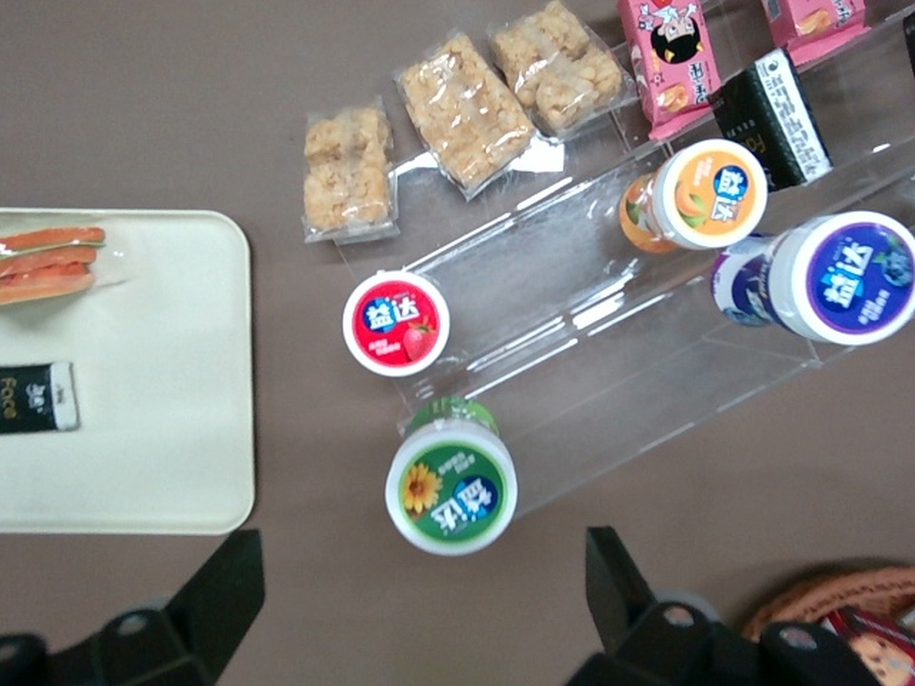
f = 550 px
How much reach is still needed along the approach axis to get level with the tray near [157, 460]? About 11.6 in, forward only.
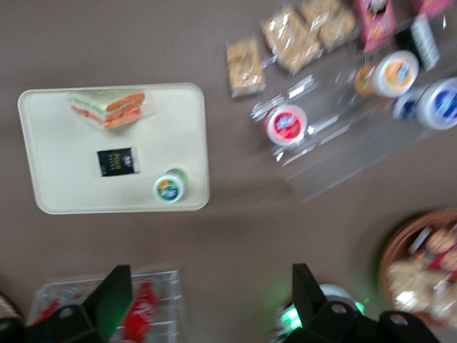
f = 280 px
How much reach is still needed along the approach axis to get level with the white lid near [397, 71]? About 10.5 in, forward only.
